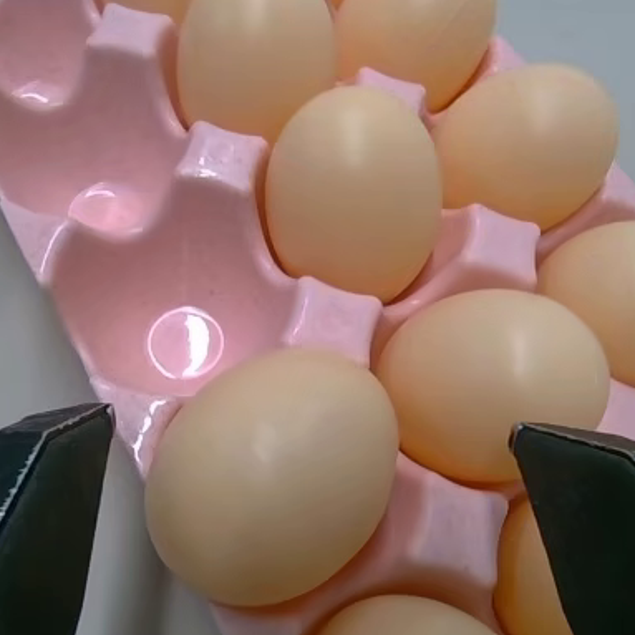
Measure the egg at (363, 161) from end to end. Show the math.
True size ≈ 4.5 cm
Opposite edges: (329, 282), (383, 92)
Size in the image = √((383 − 329)² + (282 − 92)²) = 198 px
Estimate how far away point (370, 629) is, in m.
0.108
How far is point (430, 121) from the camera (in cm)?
16.3
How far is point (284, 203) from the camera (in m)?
0.139
